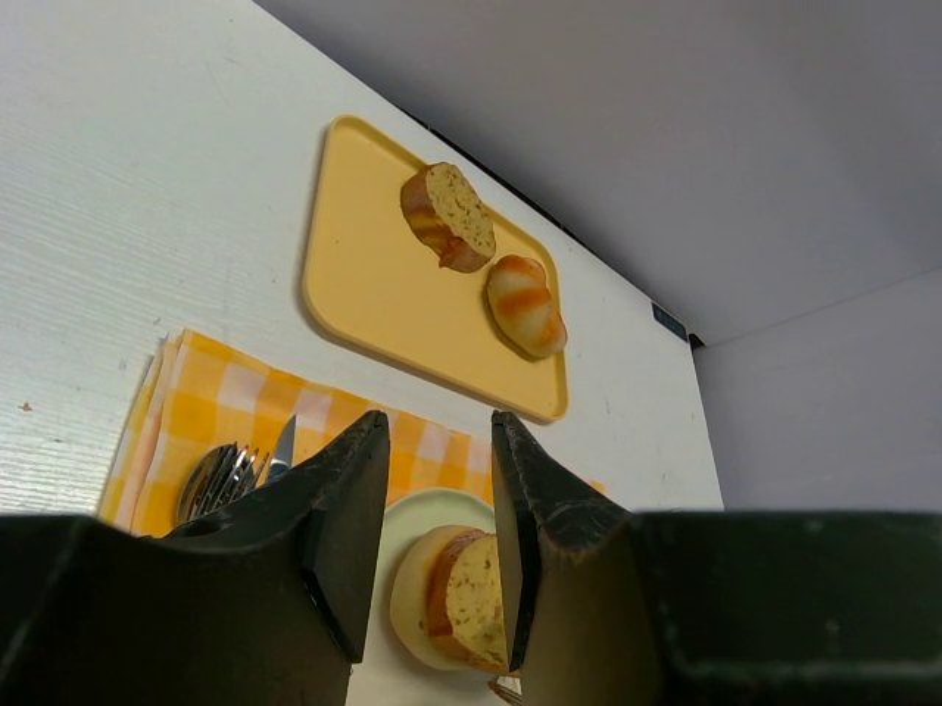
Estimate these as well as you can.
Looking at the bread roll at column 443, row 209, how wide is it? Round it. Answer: It measures about 11 centimeters.
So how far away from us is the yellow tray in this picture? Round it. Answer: 47 centimeters.
